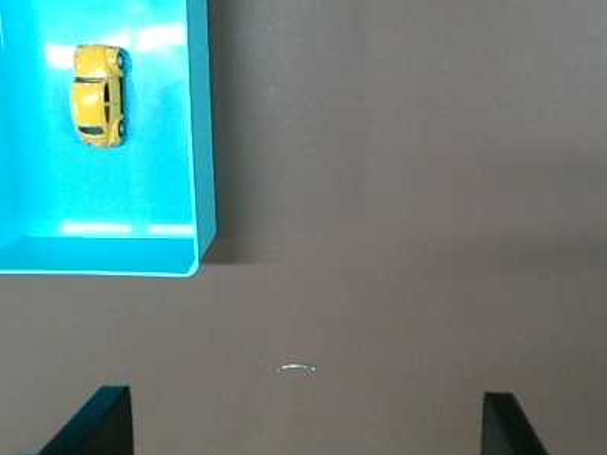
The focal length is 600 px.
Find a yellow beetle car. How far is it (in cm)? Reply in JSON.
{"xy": [100, 63], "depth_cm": 59.7}
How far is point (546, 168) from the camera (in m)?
0.62
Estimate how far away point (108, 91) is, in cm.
60.0
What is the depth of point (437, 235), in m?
0.64
